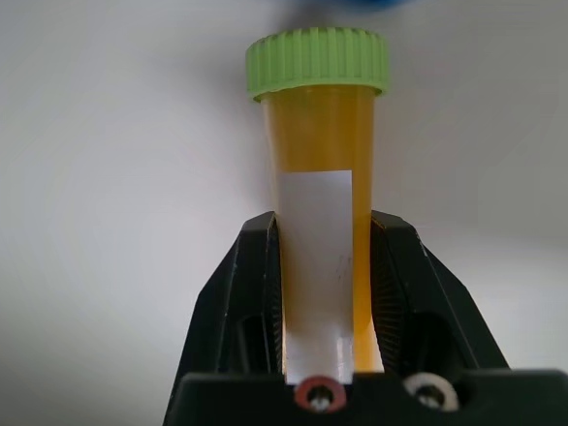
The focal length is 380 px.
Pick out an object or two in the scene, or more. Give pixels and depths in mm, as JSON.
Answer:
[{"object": "yellow tube", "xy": [321, 195], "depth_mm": 81}]

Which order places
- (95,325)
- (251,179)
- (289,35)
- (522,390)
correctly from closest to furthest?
(522,390) → (289,35) → (251,179) → (95,325)

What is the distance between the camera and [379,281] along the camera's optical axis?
85mm

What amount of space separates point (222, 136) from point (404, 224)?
0.209 ft

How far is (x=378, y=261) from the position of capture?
0.280ft

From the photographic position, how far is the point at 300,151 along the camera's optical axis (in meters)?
0.08

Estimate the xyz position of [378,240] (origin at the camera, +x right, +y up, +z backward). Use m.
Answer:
(0.022, -0.006, -0.086)

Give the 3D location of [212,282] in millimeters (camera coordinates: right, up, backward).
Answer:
(-14, -13, -74)

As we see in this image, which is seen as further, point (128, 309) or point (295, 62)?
point (128, 309)

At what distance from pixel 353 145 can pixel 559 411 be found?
0.06 m

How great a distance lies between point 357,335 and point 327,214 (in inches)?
1.33

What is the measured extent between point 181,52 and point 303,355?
9.6 cm

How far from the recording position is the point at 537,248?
109 millimetres

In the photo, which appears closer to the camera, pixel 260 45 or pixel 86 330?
pixel 260 45

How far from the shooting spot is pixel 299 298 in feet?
0.29

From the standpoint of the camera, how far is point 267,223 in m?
0.09

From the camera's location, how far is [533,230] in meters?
0.11

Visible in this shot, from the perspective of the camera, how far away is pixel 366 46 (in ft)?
0.26
